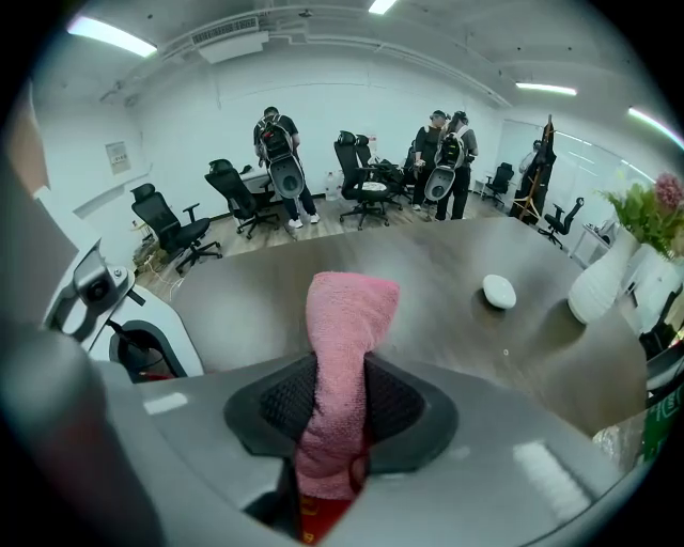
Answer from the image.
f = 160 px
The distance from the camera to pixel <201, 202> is 236 cm.
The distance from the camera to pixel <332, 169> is 261 cm.
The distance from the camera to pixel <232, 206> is 170 cm.
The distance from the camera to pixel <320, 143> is 231 cm.
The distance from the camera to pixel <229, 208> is 174 cm.
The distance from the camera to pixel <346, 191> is 181 cm.
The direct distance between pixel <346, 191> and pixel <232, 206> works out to 143 cm.
